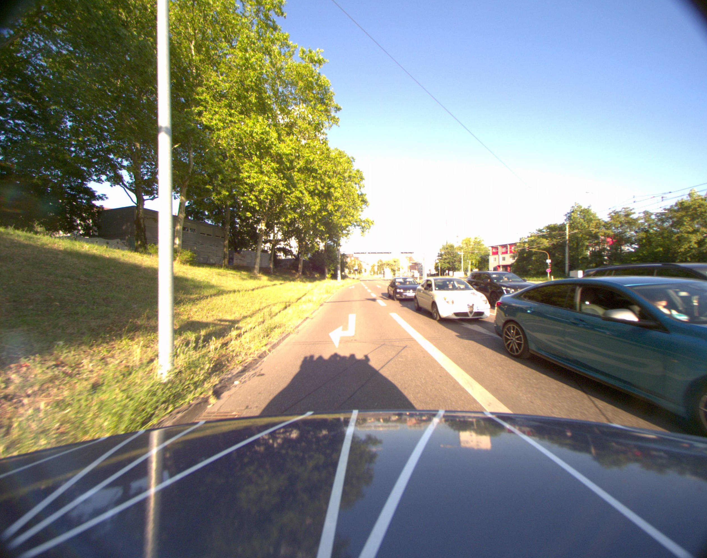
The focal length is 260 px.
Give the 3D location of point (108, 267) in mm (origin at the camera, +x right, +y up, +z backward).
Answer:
(-9860, 456, -10378)

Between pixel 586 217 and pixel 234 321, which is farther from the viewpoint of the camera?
pixel 586 217

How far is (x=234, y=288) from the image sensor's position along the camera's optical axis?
15.3 meters

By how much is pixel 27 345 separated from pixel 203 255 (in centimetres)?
3384

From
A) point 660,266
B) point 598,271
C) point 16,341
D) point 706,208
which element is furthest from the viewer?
point 598,271

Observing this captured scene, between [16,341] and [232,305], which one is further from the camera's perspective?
[232,305]

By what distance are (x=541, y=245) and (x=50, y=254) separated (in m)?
68.2

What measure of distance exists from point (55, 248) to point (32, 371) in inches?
386

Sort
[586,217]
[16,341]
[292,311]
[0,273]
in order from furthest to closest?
1. [586,217]
2. [292,311]
3. [0,273]
4. [16,341]

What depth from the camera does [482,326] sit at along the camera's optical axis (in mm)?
7981

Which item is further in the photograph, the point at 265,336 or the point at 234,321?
the point at 234,321

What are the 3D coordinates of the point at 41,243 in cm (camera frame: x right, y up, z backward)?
(-1224, 140, -1015)

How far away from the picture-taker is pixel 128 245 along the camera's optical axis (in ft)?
88.9

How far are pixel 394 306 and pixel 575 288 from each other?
9.70m

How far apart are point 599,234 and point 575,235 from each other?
10332 millimetres

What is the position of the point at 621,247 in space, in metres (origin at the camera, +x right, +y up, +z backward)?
(43.66, 5.08, -41.27)

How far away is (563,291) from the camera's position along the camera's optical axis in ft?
12.3

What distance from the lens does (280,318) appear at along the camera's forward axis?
389 inches

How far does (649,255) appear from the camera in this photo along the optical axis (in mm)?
36048

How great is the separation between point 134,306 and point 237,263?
33560mm

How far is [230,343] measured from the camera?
6.03 meters

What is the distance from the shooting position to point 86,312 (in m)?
6.09

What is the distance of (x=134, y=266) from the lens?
12066 mm
